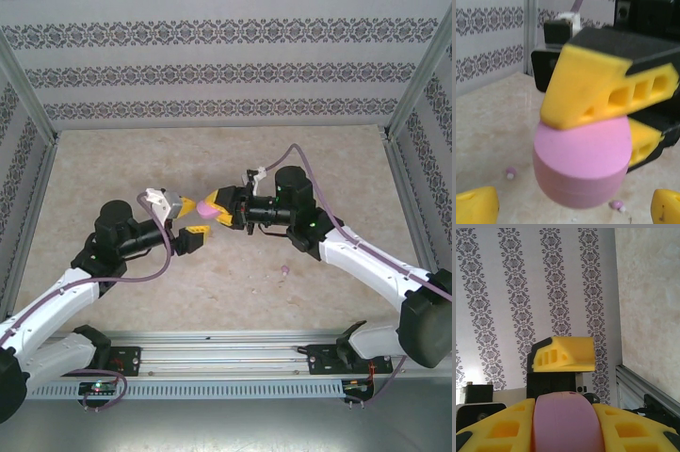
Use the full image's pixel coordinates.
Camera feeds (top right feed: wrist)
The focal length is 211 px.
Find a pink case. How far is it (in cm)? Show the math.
Position in the image: (582, 163)
Opposite edges: (534, 167), (629, 160)
Span in the image = √((629 − 534)² + (167 − 160)²) = 95 px
Physical span ≈ 3.6 cm
Distance = focal length × physical span / span in the image = 211 × 3.6 / 95 = 8.0 cm
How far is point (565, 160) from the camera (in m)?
0.074
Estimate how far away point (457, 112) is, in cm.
57.1
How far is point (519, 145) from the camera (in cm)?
49.6
